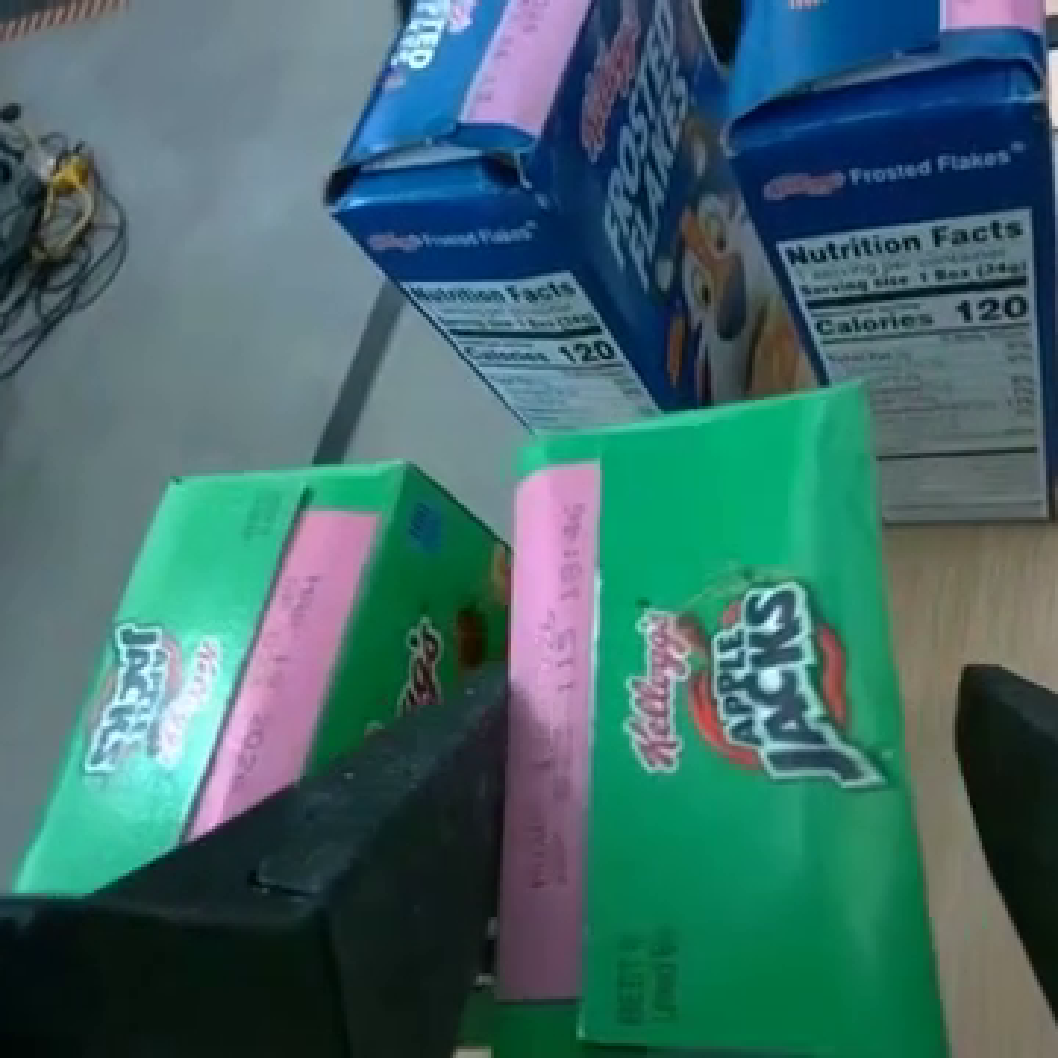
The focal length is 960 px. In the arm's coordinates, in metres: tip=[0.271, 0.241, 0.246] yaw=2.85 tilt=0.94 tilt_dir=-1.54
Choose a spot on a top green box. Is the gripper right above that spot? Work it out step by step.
Top green box: pixel (733, 733)
Where the gripper would land: (742, 704)
Error right in the image ≈ 0.004 m
Error up in the image ≈ -0.009 m
Image right, in the arm's axes = (cos(yaw), sin(yaw)) = (cos(2.85), sin(2.85)) = (-0.958, 0.287)
Image up, in the arm's axes = (-sin(yaw), cos(yaw)) = (-0.287, -0.958)
Move = error right × image right + error up × image up = 0.004 × (-0.958, 0.287) + (-0.009) × (-0.287, -0.958) = (-0.001, 0.010) m
Target = tip + move = (0.271, 0.241) + (-0.001, 0.010) = (0.270, 0.251) m
Length of the move = √((-0.001)² + 0.010²) = 0.010 m
Lined up (within 0.02 m)? 0.010 < 0.02, so yes
